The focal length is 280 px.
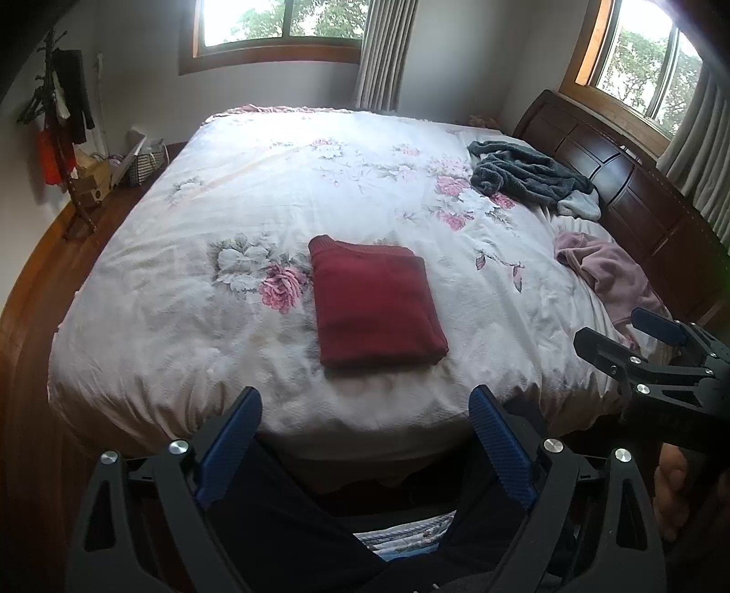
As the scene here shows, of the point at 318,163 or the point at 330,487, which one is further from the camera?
the point at 318,163

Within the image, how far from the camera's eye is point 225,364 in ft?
1.434

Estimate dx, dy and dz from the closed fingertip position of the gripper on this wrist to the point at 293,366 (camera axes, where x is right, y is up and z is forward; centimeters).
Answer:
(-12.3, -6.1, 33.2)

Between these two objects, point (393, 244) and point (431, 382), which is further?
point (393, 244)

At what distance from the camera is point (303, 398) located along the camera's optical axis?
0.437m

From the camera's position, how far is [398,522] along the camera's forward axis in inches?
14.68

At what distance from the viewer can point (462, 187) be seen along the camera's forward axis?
3.111 ft

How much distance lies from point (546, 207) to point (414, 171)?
0.584 m

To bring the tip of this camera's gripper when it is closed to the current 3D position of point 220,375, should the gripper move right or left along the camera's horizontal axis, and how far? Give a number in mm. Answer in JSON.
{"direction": "left", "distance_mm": 246}

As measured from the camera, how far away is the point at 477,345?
549 mm

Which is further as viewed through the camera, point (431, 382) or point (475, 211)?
point (475, 211)

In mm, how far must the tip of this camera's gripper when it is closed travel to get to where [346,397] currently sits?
340

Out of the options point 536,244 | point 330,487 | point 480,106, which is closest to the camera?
point 330,487

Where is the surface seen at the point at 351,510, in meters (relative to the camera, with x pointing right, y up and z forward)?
(-0.041, -0.583, 0.668)

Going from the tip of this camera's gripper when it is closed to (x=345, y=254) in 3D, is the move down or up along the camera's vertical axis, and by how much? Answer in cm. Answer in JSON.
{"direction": "up", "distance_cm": 15.6}

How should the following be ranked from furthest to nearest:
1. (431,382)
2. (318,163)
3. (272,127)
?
(272,127) > (318,163) > (431,382)

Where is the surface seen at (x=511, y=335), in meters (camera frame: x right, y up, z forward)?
(0.331, -0.055, 0.572)

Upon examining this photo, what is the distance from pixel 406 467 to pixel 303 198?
31.10 inches

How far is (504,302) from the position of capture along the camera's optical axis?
623 mm

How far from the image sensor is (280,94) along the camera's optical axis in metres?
1.581

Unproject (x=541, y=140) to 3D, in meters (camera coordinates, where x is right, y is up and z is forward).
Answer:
(1.141, 1.101, 1.293)

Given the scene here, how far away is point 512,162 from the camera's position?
0.993 metres

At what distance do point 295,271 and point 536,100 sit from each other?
6.726 feet

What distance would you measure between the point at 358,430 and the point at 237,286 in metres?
0.366

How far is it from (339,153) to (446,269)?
71.8 cm

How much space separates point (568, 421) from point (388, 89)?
7.095 feet

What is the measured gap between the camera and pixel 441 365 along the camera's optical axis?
20.12 inches
